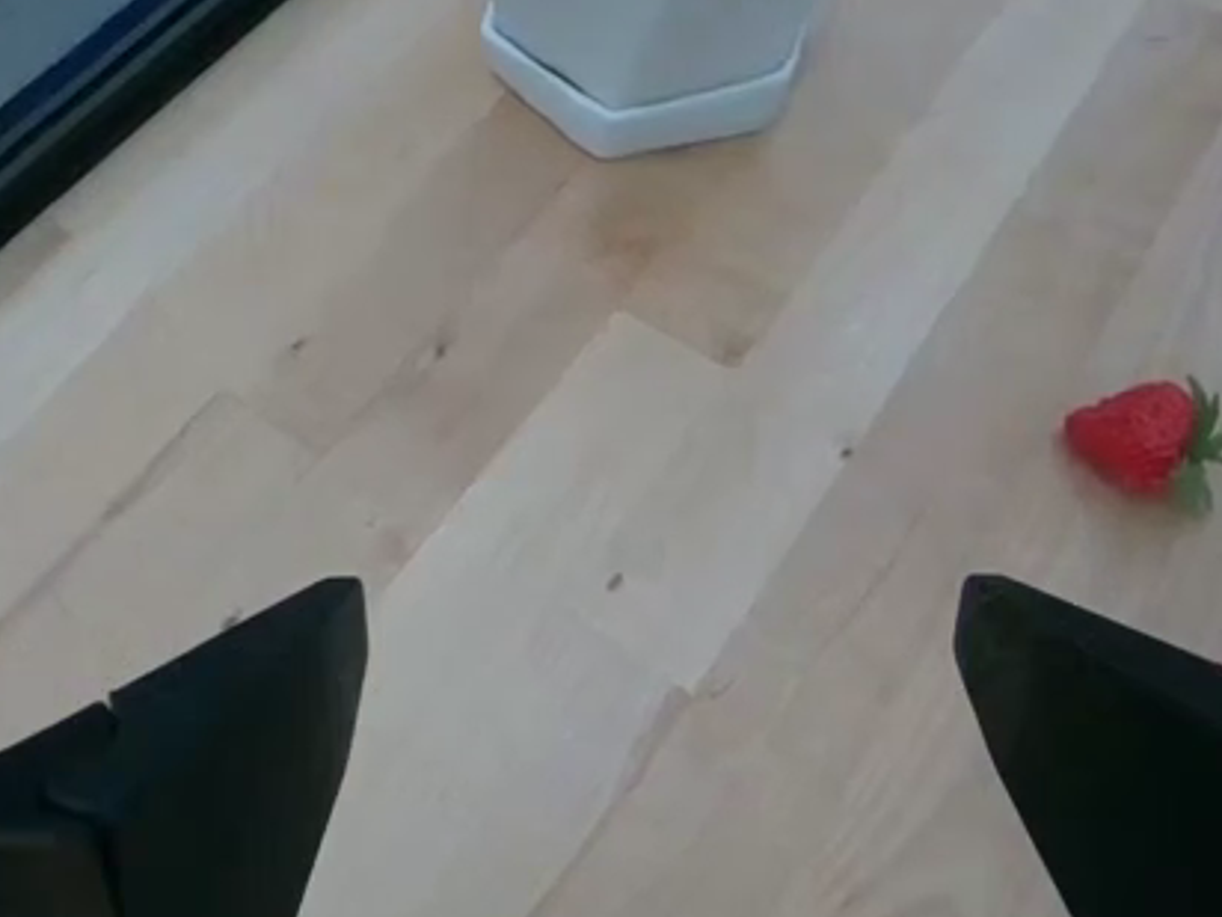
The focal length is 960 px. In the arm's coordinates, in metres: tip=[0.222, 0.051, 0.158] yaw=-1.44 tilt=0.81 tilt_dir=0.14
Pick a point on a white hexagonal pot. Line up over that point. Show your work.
White hexagonal pot: at (651, 22)
Going straight down, the gripper lands at: (630, 811)
Offset right in the picture: about 0.010 m
Offset up in the picture: about 0.231 m
Picture right, in the arm's axes = (cos(yaw), sin(yaw)) = (cos(-1.44), sin(-1.44)) = (0.130, -0.991)
Picture up, in the arm's axes = (-sin(yaw), cos(yaw)) = (0.991, 0.130)
Move = offset right * picture right + offset up * picture up = 0.010 * (0.130, -0.991) + 0.231 * (0.991, 0.130) = (0.230, 0.020) m
New position = tip + move = (0.222, 0.051) + (0.230, 0.020) = (0.452, 0.071) m
Distance to move = sqrt(0.230^2 + 0.020^2) = 0.231 m
Lined up before moving (within 0.02 m)? 0.231 >= 0.02, so no
